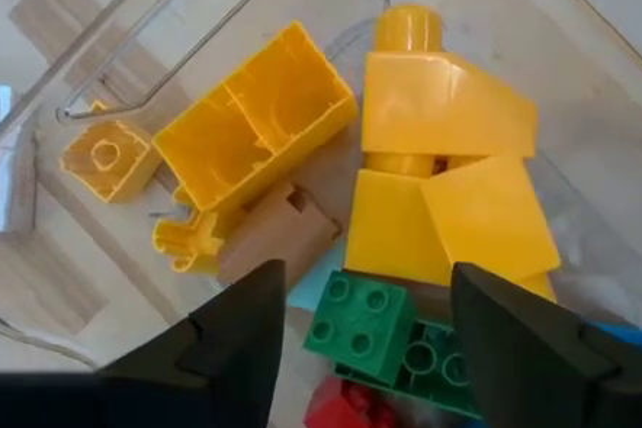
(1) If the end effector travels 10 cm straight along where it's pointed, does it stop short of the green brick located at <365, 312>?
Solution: No
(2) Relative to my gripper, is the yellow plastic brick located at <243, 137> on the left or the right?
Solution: Easy: left.
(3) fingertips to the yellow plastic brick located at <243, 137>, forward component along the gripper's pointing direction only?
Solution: Around 0.081 m forward.
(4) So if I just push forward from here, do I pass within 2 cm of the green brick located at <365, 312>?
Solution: No
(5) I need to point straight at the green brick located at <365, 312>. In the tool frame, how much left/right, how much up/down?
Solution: It's 0.005 m right and 0.047 m down in the gripper's frame.
